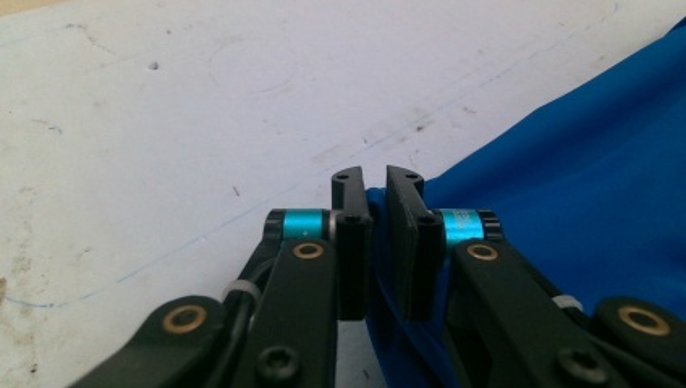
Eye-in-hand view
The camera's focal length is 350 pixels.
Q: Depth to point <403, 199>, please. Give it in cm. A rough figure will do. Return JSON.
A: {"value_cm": 9}
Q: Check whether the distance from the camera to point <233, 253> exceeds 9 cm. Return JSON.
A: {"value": true}
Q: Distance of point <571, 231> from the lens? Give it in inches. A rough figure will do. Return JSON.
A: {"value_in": 5}
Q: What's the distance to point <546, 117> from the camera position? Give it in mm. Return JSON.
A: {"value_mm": 170}
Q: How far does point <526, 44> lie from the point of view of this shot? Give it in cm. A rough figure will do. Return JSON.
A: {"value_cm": 23}
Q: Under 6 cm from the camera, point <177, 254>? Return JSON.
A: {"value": false}
